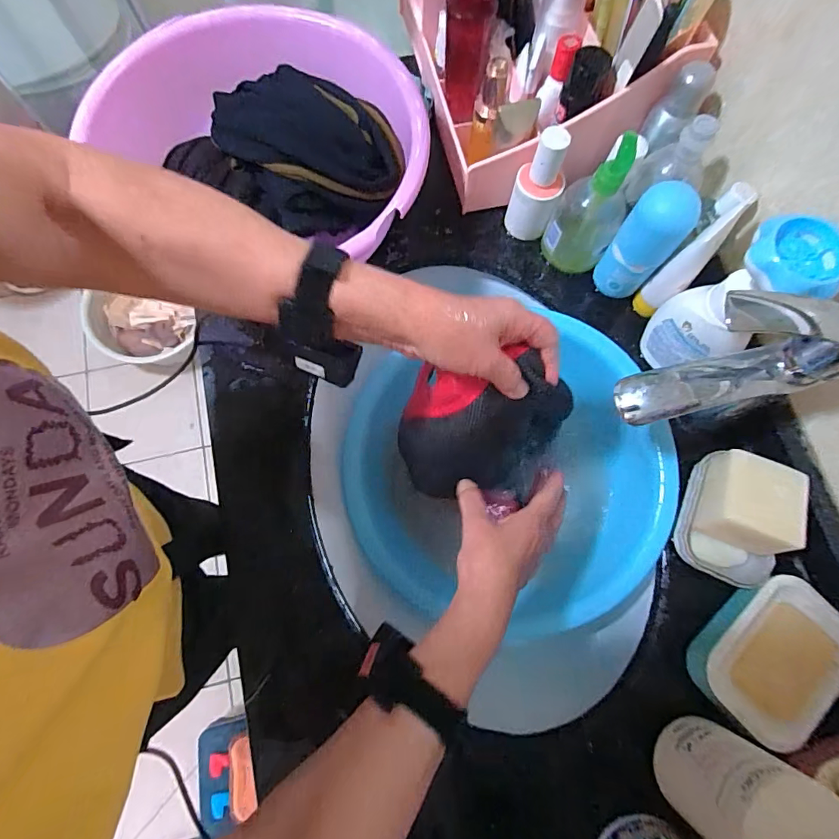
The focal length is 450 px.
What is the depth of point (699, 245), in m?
0.432
